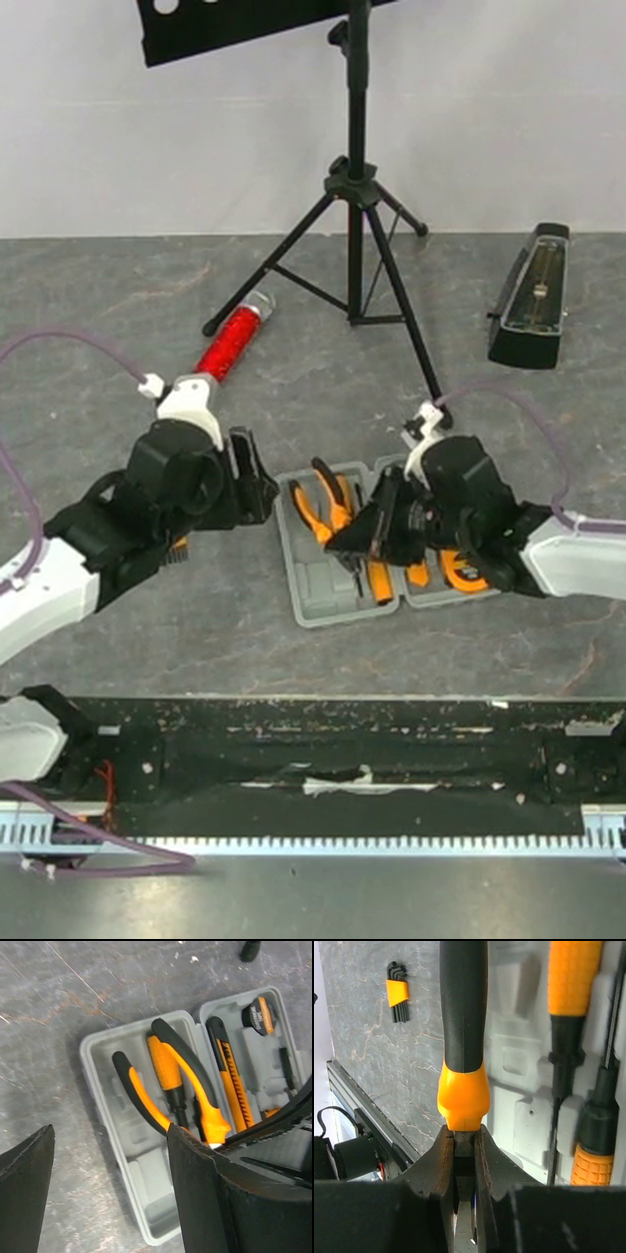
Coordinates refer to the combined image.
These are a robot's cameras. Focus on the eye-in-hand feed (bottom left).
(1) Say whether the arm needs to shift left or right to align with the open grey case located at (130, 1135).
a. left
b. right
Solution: b
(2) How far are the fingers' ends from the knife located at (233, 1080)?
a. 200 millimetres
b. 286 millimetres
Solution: a
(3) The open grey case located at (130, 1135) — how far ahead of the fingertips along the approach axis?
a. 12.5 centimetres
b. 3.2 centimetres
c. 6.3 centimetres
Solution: c
